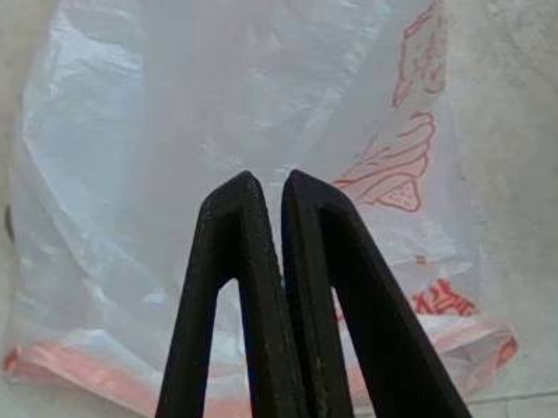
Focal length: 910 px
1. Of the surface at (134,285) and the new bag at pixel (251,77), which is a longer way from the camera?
The surface at (134,285)
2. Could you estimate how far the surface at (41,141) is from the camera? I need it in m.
Approximately 0.601 meters
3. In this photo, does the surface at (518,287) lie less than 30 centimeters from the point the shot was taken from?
No
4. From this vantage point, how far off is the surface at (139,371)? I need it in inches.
Approximately 24.1 inches
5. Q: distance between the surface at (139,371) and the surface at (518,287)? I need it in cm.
Approximately 31.6 centimeters
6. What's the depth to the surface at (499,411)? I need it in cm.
Approximately 70.6 centimeters
